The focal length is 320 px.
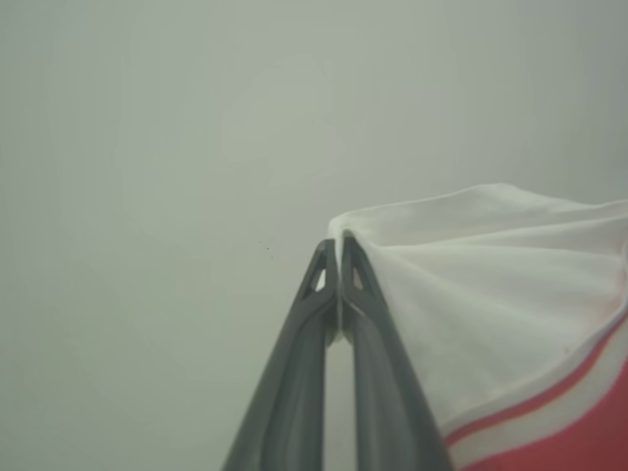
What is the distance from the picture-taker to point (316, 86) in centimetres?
43.3

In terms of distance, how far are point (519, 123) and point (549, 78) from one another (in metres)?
0.072

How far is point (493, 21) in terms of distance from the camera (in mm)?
396

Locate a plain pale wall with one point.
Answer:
(130, 164)

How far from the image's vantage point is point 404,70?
0.417 m

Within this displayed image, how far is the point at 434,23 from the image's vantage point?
41.2 centimetres

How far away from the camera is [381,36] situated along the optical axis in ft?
1.388

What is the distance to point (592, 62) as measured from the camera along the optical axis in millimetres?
370

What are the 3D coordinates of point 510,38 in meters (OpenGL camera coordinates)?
(0.266, 0.269, -0.390)

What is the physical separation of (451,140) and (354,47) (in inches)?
7.28

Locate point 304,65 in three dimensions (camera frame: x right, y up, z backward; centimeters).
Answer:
(-1.3, 23.8, -44.0)

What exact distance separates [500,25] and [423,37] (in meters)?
0.108

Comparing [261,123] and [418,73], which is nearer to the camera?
[418,73]

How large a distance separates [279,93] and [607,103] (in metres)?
0.449

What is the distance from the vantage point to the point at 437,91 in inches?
16.13

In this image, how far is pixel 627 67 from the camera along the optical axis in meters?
0.367
